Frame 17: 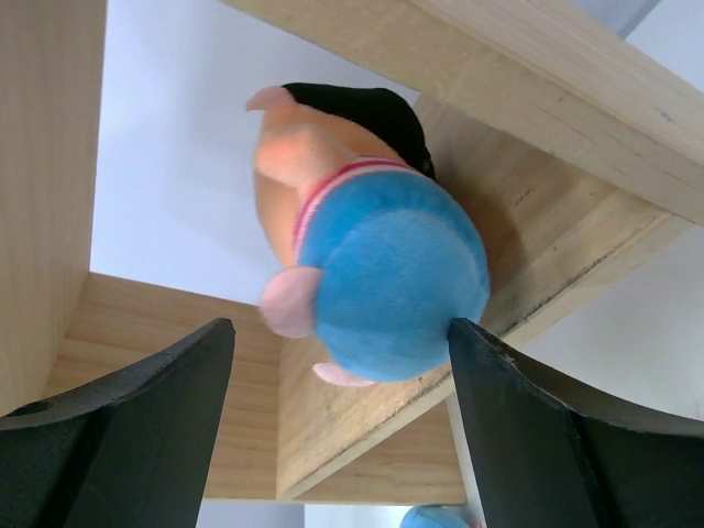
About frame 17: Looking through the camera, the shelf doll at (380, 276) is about 14.3 centimetres away.
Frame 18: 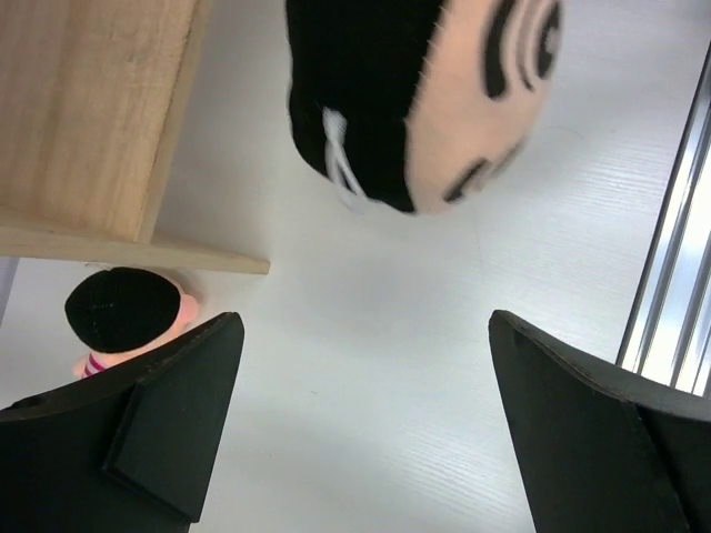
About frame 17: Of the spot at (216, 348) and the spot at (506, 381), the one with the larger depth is the spot at (216, 348).
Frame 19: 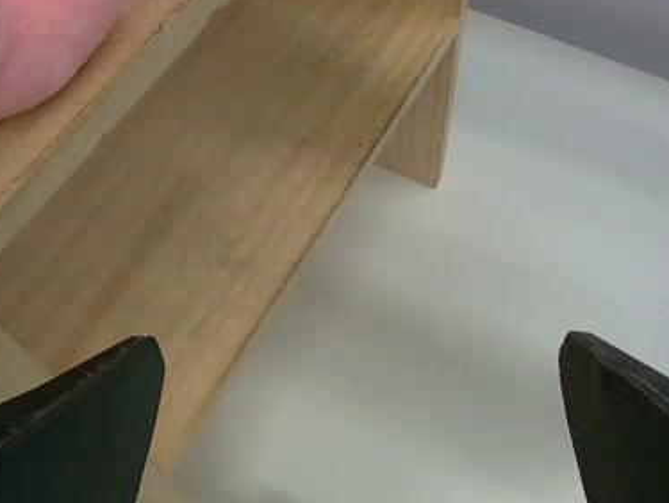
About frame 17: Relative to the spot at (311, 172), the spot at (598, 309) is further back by 21.0 centimetres.
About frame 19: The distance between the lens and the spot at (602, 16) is 79.1 centimetres.
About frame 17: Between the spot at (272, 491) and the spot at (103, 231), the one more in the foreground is the spot at (272, 491).
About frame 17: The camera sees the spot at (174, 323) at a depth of 42.9 centimetres.
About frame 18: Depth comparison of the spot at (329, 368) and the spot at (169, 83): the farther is the spot at (329, 368).
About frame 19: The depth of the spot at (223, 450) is 57.2 centimetres.
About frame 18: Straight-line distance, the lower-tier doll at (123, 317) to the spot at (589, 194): 47.8 centimetres.
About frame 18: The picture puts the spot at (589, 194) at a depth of 41.8 centimetres.
